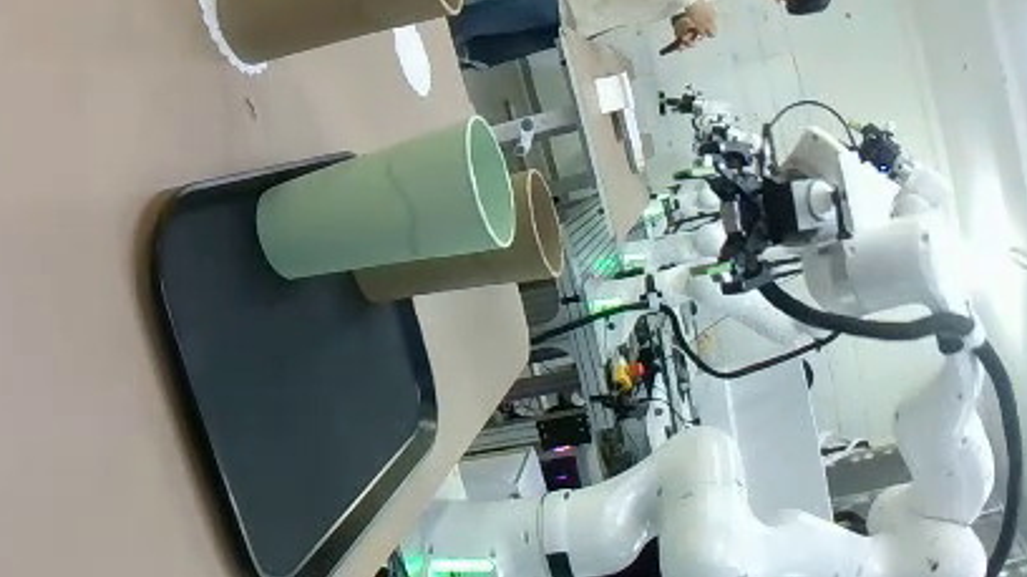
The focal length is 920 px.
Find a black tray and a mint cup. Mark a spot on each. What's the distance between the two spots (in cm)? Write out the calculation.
Black tray: at (300, 376), depth ~ 62.0 cm
Mint cup: at (431, 197), depth ~ 54.9 cm
Gap across the image ~ 14.7 cm
Depth gap = 62.0 - 54.9 = 7.1 cm
Straight-line distance = sqrt(gap across the image**2 + depth gap**2) = sqrt(14.7**2 + 7.1**2) = 16.3 cm
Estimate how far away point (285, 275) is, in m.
0.617
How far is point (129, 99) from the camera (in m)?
0.499
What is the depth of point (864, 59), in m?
4.865
